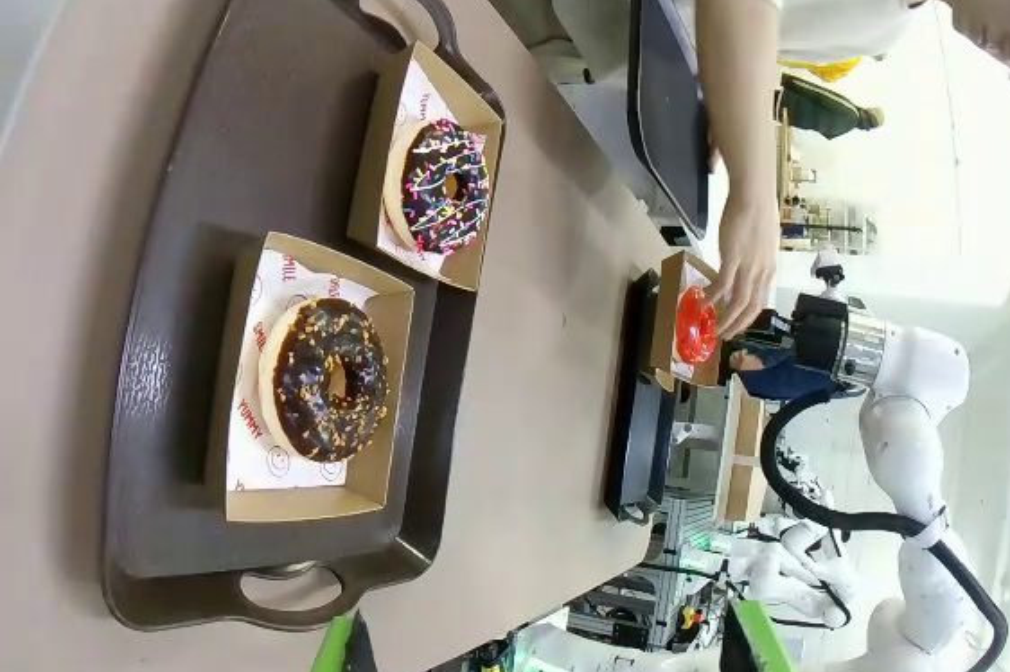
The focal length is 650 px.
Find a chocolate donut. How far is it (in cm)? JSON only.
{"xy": [320, 362], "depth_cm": 33.0}
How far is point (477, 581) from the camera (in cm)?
62.5
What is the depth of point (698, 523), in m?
2.989
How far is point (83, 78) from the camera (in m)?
0.207
